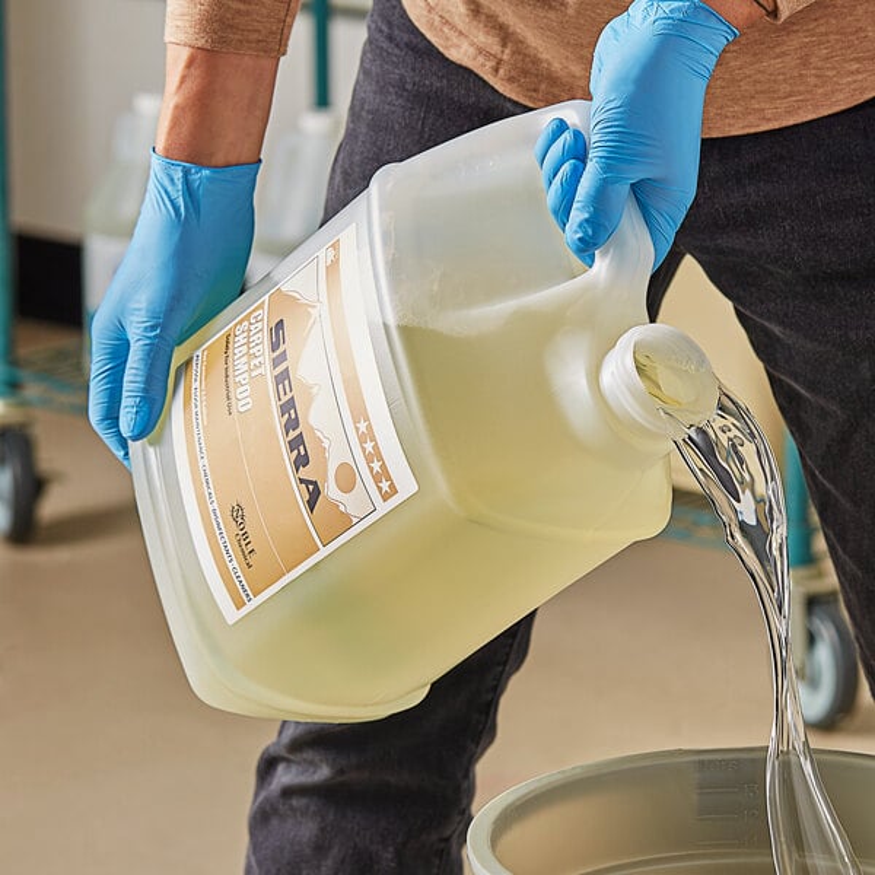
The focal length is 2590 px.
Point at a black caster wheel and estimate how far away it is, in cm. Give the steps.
Position in the image: (829, 665)
Edge pixels: (827, 728), (829, 597)
Size in the image = √((829 − 827)² + (728 − 597)²) = 131 px
Real size ≈ 11.3 cm
Depth = focal length × real size / size in the image = 2590 × 11.3 / 131 = 223.4 cm
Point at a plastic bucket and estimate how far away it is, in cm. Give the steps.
Position in the image: (658, 815)
Edge pixels: (468, 833), (874, 795)
Size in the image = √((874 − 468)² + (833 − 795)²) = 408 px
Real size ≈ 18.4 cm
Depth = focal length × real size / size in the image = 2590 × 18.4 / 408 = 116.8 cm
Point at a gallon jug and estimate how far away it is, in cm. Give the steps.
Position in the image: (411, 439)
Edge pixels: (188, 675), (630, 203)
Size in the image = √((630 − 188)² + (675 − 203)²) = 647 px
Real size ≈ 28.9 cm
Depth = focal length × real size / size in the image = 2590 × 28.9 / 647 = 115.7 cm
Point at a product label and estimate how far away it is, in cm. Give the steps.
Position in the image: (288, 433)
Edge pixels: (238, 617), (346, 229)
Size in the image = √((346 − 238)² + (617 − 229)²) = 403 px
Real size ≈ 18.4 cm
Depth = focal length × real size / size in the image = 2590 × 18.4 / 403 = 118.3 cm
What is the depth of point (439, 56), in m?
1.365
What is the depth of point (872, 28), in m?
1.300
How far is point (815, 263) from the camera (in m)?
1.338
